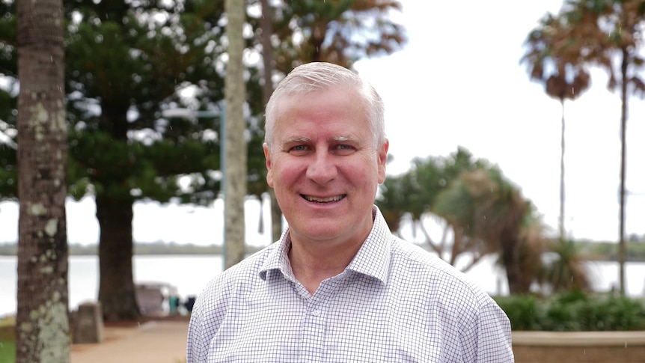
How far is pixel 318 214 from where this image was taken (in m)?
2.16

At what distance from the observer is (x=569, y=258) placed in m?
16.2

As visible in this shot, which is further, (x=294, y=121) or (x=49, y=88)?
(x=49, y=88)

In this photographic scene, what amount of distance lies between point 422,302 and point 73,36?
1799 centimetres

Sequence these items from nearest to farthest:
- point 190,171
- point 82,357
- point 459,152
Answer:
point 82,357 < point 190,171 < point 459,152

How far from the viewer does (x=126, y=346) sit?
636 inches

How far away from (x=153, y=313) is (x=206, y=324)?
1057 inches

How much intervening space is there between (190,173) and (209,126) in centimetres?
183

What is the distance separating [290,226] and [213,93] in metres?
20.4

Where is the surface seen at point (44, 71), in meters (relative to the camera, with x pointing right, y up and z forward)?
(-2.54, 1.01, 7.07)

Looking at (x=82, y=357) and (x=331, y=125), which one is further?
(x=82, y=357)

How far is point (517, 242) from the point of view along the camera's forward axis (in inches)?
682

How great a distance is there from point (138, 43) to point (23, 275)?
41.1 ft

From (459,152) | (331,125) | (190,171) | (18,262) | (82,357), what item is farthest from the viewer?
(459,152)

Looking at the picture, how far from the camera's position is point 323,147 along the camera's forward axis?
6.98 feet

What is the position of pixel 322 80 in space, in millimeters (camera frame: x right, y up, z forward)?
(1, 278, 2127)

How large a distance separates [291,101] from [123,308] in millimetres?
21775

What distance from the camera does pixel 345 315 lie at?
2.15 m

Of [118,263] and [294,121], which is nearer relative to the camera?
[294,121]

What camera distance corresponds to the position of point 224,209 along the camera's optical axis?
12469 mm

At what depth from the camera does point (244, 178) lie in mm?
12297

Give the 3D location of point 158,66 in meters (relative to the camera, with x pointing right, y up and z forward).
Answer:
(-4.17, 2.91, 19.64)

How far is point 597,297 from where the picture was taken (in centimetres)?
1284
